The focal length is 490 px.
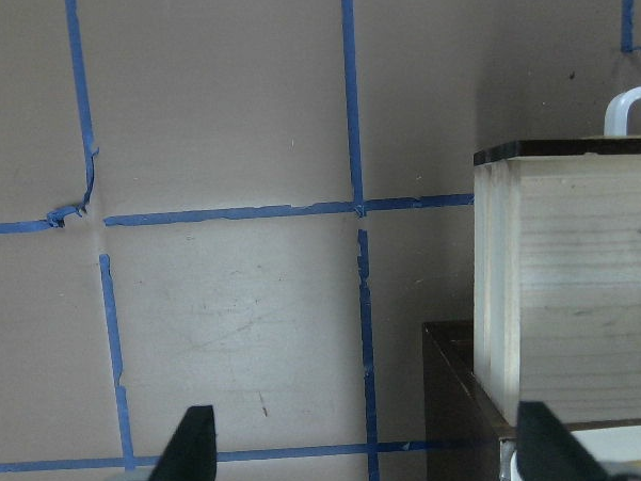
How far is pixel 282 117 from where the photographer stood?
1.456 ft

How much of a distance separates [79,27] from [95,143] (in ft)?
0.33

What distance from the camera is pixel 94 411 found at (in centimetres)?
48.3

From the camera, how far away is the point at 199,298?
46.7 cm

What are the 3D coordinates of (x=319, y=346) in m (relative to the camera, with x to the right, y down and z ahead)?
(-0.001, 0.101, 0.472)

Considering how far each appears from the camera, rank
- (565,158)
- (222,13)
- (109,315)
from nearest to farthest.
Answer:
(565,158)
(222,13)
(109,315)

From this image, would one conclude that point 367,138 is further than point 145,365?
No

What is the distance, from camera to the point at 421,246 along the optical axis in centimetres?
45.8

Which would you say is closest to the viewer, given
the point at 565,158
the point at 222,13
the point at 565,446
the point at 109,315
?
the point at 565,446

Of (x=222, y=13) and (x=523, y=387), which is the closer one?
(x=523, y=387)

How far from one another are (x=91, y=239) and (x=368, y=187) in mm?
261

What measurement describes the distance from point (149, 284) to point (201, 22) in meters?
0.24

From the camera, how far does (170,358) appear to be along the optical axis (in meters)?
0.48

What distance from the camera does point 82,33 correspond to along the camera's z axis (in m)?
0.43

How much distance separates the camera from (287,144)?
44.7 cm

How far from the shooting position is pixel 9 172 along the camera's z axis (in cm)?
45.3

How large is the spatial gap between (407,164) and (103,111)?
0.910 ft

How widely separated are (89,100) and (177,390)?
0.924 feet

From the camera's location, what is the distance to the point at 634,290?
13.26 inches

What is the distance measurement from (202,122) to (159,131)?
40 millimetres

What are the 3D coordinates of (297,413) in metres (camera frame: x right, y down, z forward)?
(-0.023, 0.168, 0.482)

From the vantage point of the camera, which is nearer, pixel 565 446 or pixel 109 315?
pixel 565 446

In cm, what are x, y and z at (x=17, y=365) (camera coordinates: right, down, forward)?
(-29.2, 12.0, 47.8)
